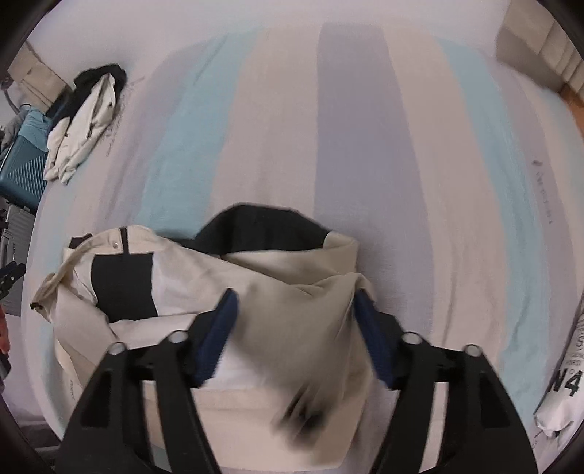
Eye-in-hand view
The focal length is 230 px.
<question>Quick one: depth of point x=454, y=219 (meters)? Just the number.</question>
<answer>0.24</answer>
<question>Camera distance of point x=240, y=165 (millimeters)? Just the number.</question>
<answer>293</answer>
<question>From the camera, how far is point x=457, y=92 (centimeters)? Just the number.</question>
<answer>29</answer>
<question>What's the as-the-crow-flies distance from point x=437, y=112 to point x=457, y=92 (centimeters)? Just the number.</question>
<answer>11</answer>
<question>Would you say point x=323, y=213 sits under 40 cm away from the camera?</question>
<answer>yes</answer>
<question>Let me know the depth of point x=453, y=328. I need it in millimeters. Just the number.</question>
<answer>195</answer>
